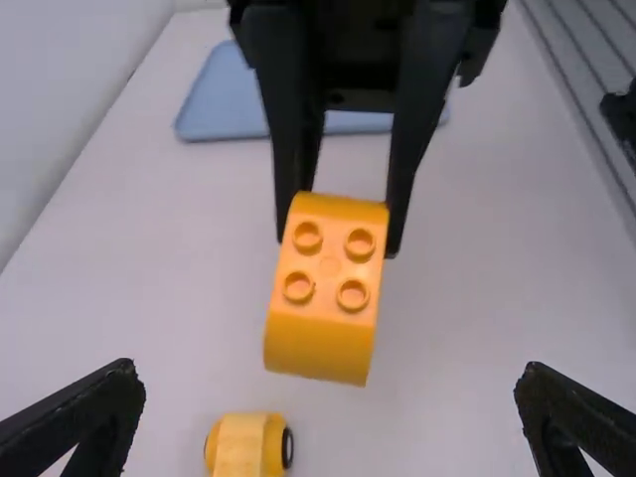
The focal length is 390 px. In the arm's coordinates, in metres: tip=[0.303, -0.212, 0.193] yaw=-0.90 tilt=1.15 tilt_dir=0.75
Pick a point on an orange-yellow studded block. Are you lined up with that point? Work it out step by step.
Orange-yellow studded block: at (325, 295)
Spot straight below the gripper: below the picture
Error right in the picture ≈ 0.000 m
Error up in the picture ≈ 0.026 m
Picture right, in the arm's axes = (cos(yaw), sin(yaw)) = (cos(-0.90), sin(-0.90)) = (0.622, -0.783)
Picture up, in the arm's axes = (-sin(yaw), cos(yaw)) = (0.783, 0.622)
Move = error right · picture right + error up · picture up = 0.000 · (0.622, -0.783) + 0.026 · (0.783, 0.622) = (0.020, 0.016) m
Goal = tip + move = (0.303, -0.212) + (0.020, 0.016) = (0.323, -0.196) m
Length of the move = √(0.020² + 0.016²) = 0.026 m
Lined up (within 0.02 m)? 0.026 ≥ 0.02, so no
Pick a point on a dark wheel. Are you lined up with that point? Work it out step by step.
Dark wheel: at (288, 437)
Spot straight below the gripper: below the picture
Error right in the picture ≈ -0.068 m
Error up in the picture ≈ 0.033 m
Picture right, in the arm's axes = (cos(yaw), sin(yaw)) = (cos(-0.90), sin(-0.90)) = (0.622, -0.783)
Picture up, in the arm's axes = (-sin(yaw), cos(yaw)) = (0.783, 0.622)
Move = error right · picture right + error up · picture up = -0.068 · (0.622, -0.783) + 0.033 · (0.783, 0.622) = (-0.016, 0.074) m
Goal = tip + move = (0.303, -0.212) + (-0.016, 0.074) = (0.287, -0.138) m
Length of the move = √((-0.016)² + 0.074²) = 0.076 m
Lined up (within 0.02 m)? 0.076 ≥ 0.02, so no
